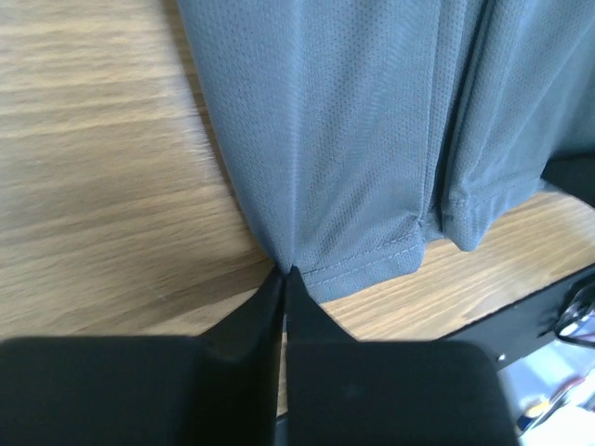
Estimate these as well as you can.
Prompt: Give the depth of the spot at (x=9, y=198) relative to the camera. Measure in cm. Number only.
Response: 9

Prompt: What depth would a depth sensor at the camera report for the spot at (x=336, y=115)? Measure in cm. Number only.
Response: 12

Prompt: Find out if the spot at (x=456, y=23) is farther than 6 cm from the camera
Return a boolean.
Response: true

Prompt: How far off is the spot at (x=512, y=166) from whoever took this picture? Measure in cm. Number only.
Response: 18

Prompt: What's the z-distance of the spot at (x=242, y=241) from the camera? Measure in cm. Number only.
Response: 13

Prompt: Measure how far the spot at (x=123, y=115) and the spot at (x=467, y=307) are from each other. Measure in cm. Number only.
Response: 26

